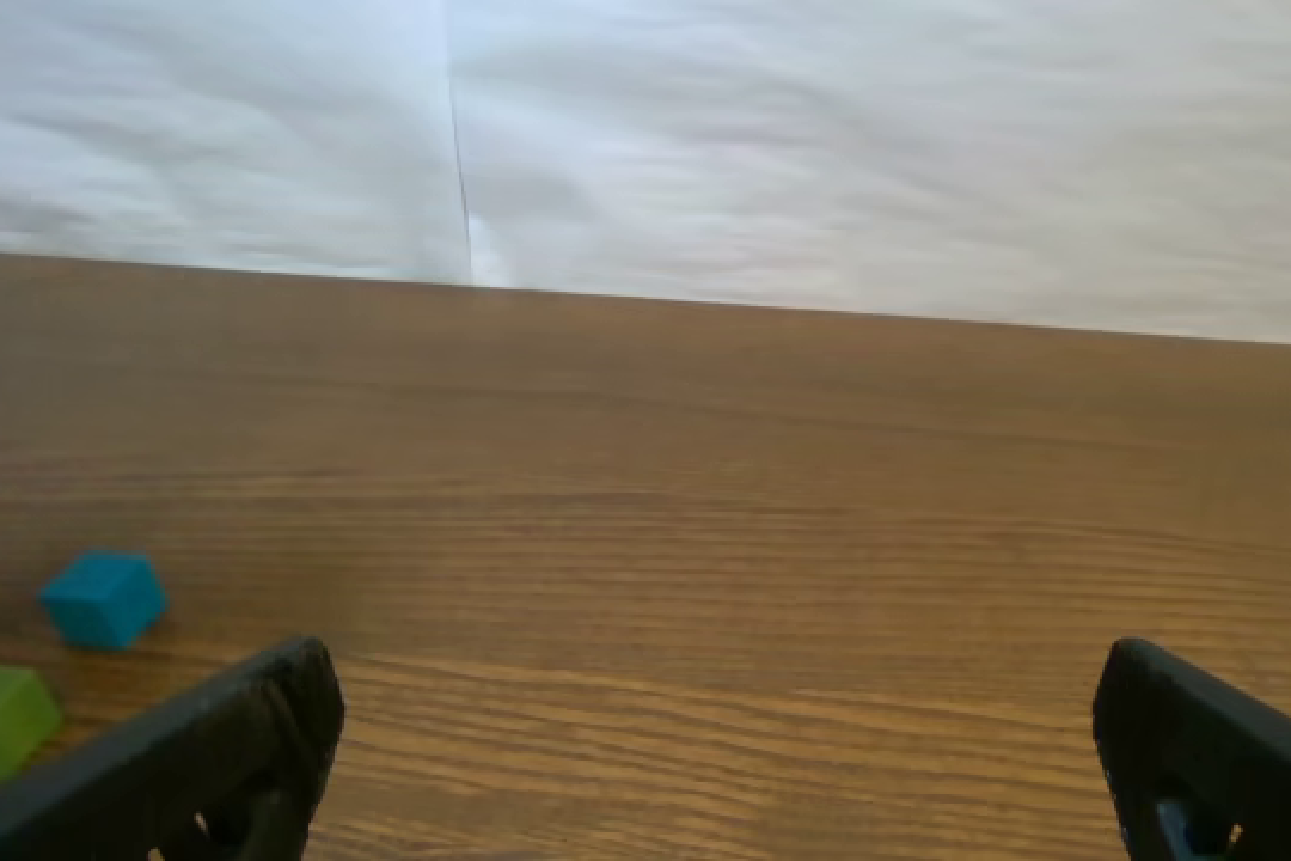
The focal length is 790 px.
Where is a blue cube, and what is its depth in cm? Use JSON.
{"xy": [106, 601], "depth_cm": 30.3}
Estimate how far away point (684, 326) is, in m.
0.593
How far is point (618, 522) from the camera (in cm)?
39.5
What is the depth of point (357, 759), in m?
0.277
